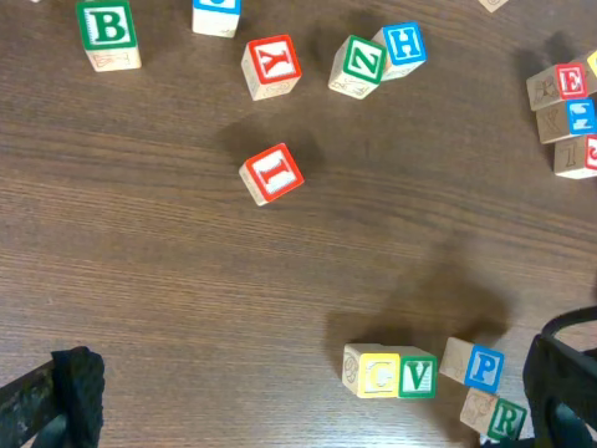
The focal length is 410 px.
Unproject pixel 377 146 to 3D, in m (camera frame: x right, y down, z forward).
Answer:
(0.063, -0.062, 0.320)

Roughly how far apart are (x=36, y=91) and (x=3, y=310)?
0.139m

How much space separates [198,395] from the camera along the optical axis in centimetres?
27.3

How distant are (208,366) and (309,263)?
0.329 feet

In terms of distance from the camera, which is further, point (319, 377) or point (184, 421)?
point (319, 377)

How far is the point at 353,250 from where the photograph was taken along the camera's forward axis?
30.9 centimetres

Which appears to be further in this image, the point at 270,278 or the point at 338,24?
the point at 338,24

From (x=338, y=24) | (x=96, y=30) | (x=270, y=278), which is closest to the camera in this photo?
(x=96, y=30)

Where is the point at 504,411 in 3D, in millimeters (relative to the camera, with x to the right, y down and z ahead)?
(154, 140, 298)

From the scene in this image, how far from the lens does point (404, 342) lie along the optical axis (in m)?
0.316

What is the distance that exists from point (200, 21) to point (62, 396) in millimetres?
259

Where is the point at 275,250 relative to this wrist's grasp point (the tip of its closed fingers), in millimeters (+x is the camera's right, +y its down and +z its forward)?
(-16, -15, 198)

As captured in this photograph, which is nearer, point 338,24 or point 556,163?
point 338,24

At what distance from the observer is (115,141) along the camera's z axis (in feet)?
0.879

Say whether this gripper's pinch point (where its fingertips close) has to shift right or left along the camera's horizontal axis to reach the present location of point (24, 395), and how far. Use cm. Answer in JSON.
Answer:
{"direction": "left", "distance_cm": 4.7}

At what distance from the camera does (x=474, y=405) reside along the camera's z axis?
0.316m

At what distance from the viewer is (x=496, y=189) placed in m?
0.349

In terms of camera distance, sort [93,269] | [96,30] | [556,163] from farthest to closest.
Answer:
1. [556,163]
2. [93,269]
3. [96,30]

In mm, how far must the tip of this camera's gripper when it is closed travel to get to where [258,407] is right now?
212

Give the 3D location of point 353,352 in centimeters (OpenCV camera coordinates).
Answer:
(3.9, 9.1, 28.5)

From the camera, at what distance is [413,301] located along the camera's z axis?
0.320 meters

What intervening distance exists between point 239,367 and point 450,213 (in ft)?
0.679

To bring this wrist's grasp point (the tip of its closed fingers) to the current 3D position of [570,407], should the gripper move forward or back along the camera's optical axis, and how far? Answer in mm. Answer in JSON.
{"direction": "back", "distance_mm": 22}

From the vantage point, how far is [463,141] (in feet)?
1.124

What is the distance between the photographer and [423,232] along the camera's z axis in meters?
0.327

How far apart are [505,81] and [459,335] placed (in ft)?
0.746

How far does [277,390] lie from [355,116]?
0.213m
